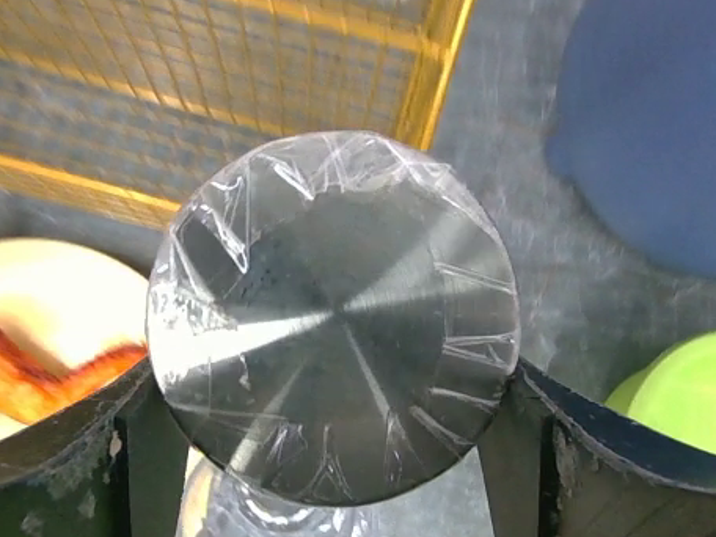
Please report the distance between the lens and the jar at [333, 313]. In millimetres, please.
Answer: Around 108 mm
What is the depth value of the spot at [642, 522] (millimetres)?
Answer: Around 65 mm
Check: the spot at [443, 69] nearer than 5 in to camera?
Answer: Nope
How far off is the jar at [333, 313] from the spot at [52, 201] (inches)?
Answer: Around 12 in
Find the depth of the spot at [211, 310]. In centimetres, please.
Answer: Around 11 cm
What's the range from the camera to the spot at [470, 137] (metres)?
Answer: Around 0.37 m
